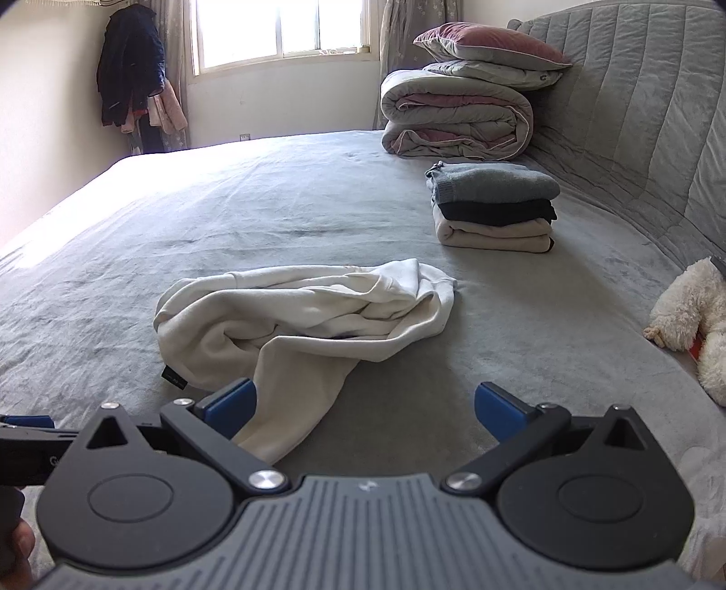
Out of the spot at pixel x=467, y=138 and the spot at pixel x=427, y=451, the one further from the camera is the spot at pixel x=467, y=138.
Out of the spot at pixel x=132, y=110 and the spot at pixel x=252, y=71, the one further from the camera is the spot at pixel x=252, y=71.
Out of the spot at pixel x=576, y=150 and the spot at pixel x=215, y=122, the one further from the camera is the spot at pixel x=215, y=122.
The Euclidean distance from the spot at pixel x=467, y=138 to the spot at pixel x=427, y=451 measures 992 millimeters.
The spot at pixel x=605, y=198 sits 638 millimeters from the camera.
